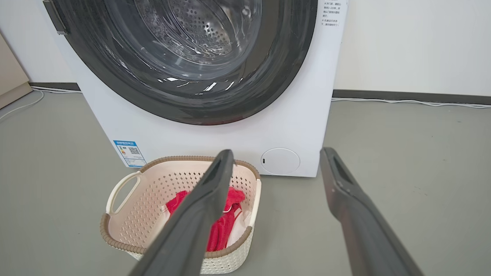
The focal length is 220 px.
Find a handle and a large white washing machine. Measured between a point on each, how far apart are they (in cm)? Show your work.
Handle: at (134, 175), depth ≈ 51.2 cm
Large white washing machine: at (198, 40), depth ≈ 47.8 cm
Offset in the image plane ≈ 34.7 cm
Depth offset = 51.2 − 47.8 = 3.4 cm
Distance = √(offset in the image plane² + depth offset²) = √(34.7² + 3.4²) = 34.9 cm
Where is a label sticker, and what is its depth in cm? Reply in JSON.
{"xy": [332, 5], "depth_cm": 39.0}
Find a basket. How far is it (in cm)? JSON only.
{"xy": [131, 224], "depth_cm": 48.9}
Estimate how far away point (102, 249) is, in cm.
53.6
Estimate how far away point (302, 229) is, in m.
0.556
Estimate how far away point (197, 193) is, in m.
0.083
